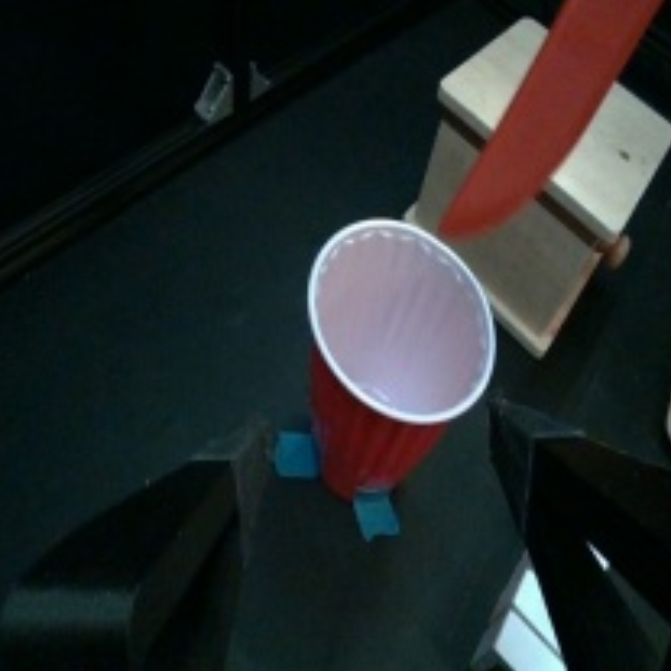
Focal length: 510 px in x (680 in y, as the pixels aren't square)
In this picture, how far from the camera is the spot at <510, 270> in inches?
15.8 in.
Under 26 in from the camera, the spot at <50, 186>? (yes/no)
Yes.
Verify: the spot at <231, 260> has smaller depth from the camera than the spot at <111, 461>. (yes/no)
No.
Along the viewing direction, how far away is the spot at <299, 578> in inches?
11.8 in.
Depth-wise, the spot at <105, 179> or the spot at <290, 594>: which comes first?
The spot at <290, 594>.
